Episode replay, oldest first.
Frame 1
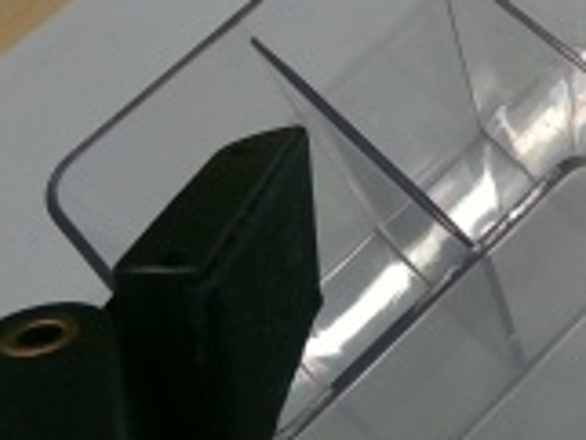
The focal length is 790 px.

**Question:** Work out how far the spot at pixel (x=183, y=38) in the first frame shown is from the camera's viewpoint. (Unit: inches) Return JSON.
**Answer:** {"estimate_in": 11.3}

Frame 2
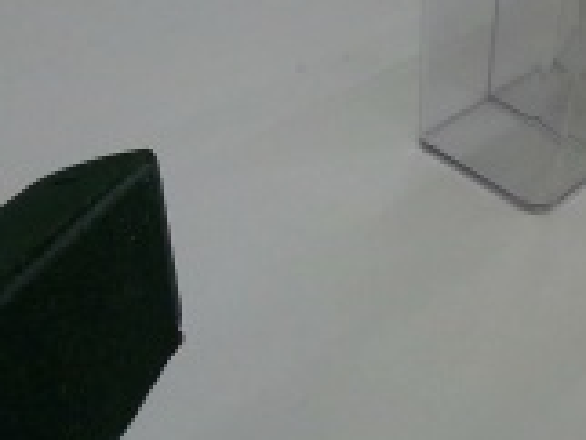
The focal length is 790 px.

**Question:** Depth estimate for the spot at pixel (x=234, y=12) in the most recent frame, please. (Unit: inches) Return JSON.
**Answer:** {"estimate_in": 14.9}

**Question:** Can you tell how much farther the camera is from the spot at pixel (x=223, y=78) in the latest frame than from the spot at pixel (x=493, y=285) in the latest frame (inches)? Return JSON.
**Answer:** {"estimate_in": 4.0}

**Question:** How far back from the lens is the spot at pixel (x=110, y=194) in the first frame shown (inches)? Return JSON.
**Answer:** {"estimate_in": 6.0}

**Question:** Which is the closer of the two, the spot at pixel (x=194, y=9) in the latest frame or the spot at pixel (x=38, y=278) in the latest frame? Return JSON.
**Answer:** {"estimate": "spot at pixel (x=38, y=278) in the latest frame"}

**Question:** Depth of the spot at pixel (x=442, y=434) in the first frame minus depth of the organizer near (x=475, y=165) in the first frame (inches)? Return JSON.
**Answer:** {"estimate_in": -1.3}

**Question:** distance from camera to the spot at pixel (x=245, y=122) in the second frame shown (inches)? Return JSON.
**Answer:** {"estimate_in": 12.3}

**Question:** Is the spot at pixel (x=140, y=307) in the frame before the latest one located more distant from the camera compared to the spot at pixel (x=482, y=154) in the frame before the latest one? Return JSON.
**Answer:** {"estimate": false}

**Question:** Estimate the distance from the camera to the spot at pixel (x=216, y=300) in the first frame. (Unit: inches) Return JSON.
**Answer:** {"estimate_in": 3.1}

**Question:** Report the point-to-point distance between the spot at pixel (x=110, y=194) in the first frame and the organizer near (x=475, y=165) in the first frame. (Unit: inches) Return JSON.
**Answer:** {"estimate_in": 4.7}

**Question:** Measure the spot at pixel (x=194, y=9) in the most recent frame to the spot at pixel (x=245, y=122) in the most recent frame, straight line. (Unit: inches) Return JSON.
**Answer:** {"estimate_in": 3.9}

